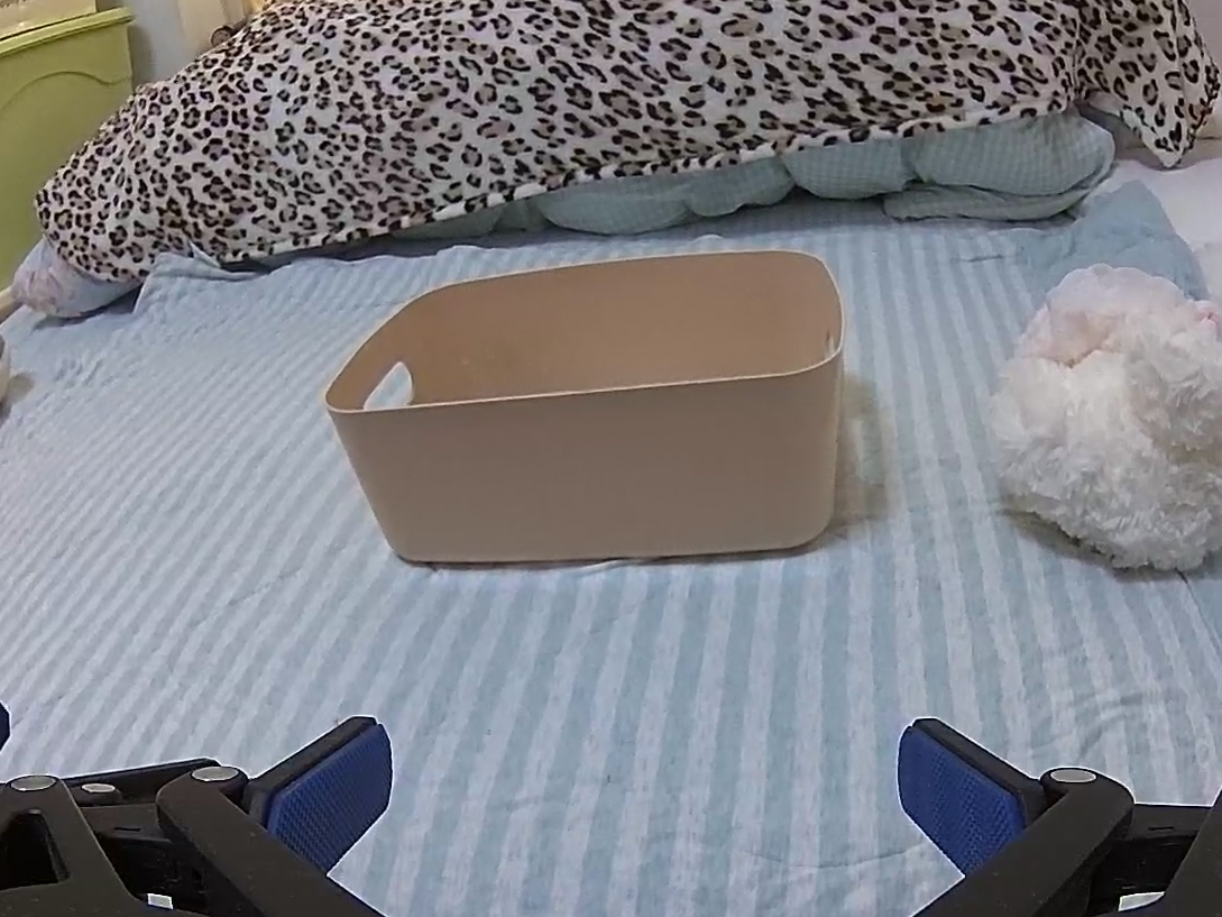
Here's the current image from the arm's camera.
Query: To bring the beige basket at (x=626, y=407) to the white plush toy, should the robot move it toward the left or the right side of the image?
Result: right
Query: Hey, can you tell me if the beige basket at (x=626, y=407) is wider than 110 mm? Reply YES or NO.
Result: YES
